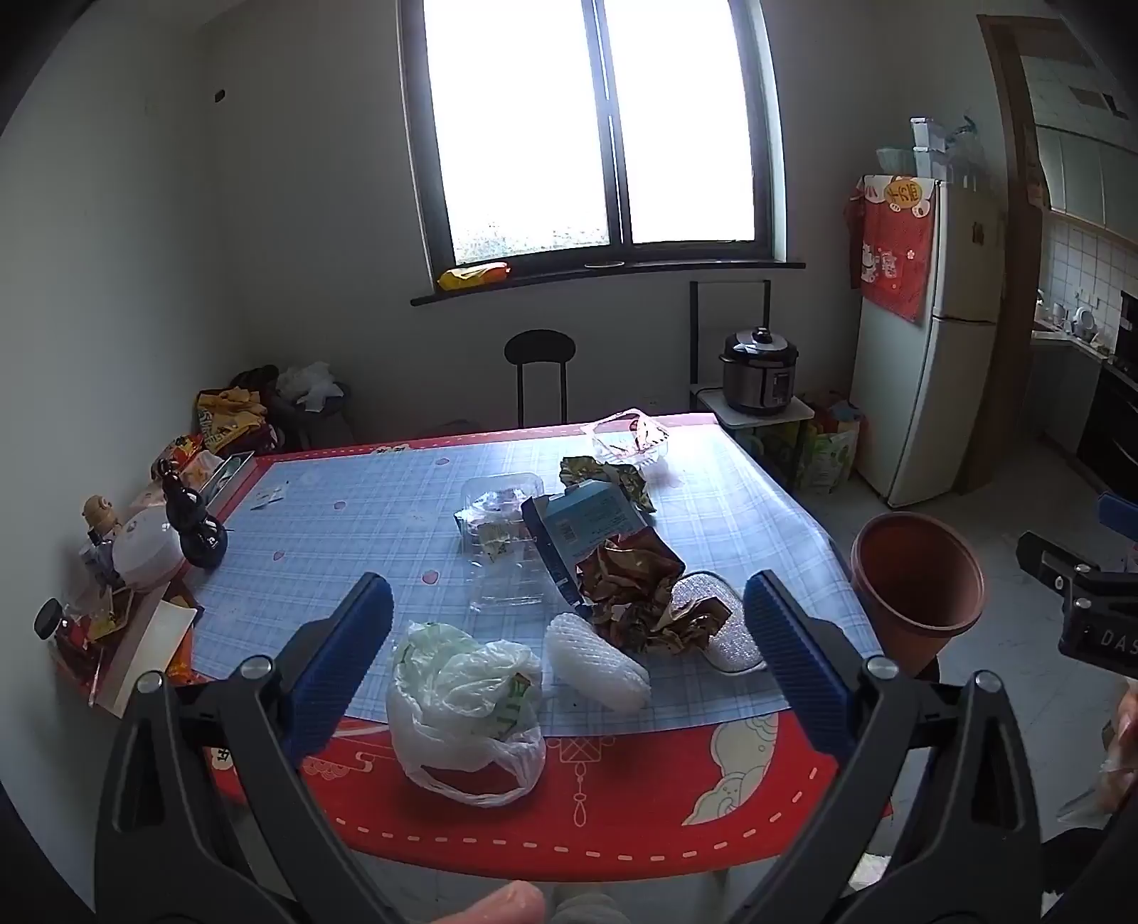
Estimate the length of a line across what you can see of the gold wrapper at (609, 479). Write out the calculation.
Actual size ≈ 12.6 cm
Edges: (561, 463), (646, 491)
Size in pixels = √((646 − 561)² + (491 − 463)²) = 89 px
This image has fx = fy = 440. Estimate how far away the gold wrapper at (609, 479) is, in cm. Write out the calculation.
Depth = focal length × actual size ÷ size in pixels = 440 × 12.6 ÷ 89 = 62.3 cm
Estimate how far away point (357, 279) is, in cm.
139.3
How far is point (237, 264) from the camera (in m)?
1.25
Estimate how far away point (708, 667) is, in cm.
42.3
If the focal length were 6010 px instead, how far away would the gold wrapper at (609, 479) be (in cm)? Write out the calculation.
Depth = focal length × actual size ÷ size in pixels = 6010 × 12.6 ÷ 89 = 850.9 cm
